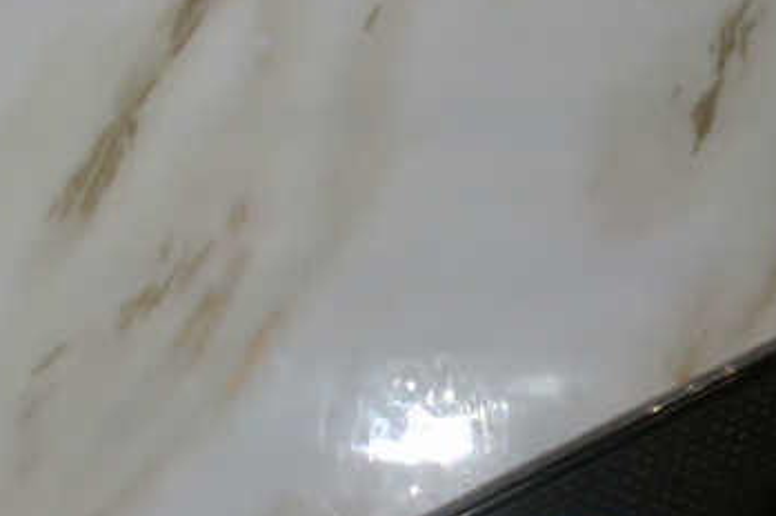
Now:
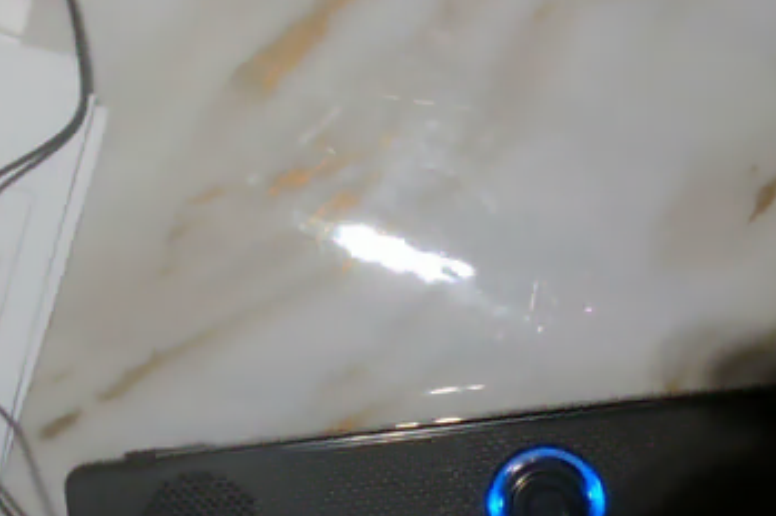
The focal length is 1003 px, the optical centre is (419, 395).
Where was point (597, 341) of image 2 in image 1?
[571, 356]
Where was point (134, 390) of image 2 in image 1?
out of view
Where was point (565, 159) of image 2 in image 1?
[453, 162]
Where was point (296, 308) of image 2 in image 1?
[197, 451]
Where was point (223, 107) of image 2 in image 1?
[45, 253]
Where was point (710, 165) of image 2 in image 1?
[623, 107]
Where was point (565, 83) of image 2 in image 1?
[422, 82]
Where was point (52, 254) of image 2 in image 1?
out of view
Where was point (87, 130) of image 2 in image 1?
out of view
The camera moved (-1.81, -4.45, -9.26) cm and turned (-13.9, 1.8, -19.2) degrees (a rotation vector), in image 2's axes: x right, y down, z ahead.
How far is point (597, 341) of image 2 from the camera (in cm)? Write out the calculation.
Match in image 1: (571, 356)
Lens distortion: small
With the camera's turn undone = (571, 356) rotated by (13.9, -1.8, 19.2) degrees = (590, 160)
Parallax in y = 160 - 341 = -181 px
Pixels from centre = 160 - 395 = -235 px
Depth = (focal length * move down - pixels from centre * move ahead) / parallax = (1003 * (-4.45) - (-235) * (-9.26)) / (-181) = (-4463.35 - 2176.1) / (-181) = -6639.45 / (-181) = 36.7 cm
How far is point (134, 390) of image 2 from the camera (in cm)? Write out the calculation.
Match in image 1: out of view, so can't triangulate
Estimated depth ≈ 39.3 cm
